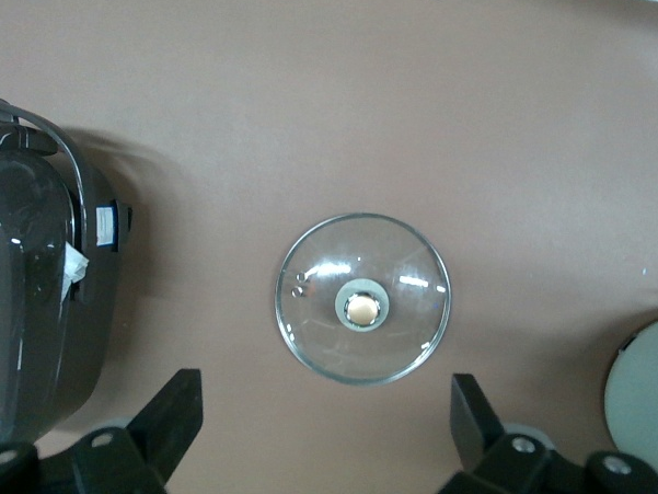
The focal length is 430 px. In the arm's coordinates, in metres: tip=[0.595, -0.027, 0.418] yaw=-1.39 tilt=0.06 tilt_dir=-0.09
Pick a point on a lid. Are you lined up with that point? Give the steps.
Lid: at (362, 297)
Where the gripper would land: (342, 272)
Error right in the image ≈ 0.026 m
Error up in the image ≈ -0.025 m
Image right, in the arm's axes = (cos(yaw), sin(yaw)) = (cos(-1.39), sin(-1.39)) = (0.180, -0.984)
Image up, in the arm's axes = (-sin(yaw), cos(yaw)) = (0.984, 0.180)
Move = error right × image right + error up × image up = 0.026 × (0.180, -0.984) + (-0.025) × (0.984, 0.180) = (-0.020, -0.030) m
New position = tip + move = (0.595, -0.027) + (-0.020, -0.030) = (0.575, -0.057) m
Length of the move = √((-0.020)² + (-0.030)²) = 0.036 m
Lined up (within 0.02 m)? 0.036 ≥ 0.02, so no
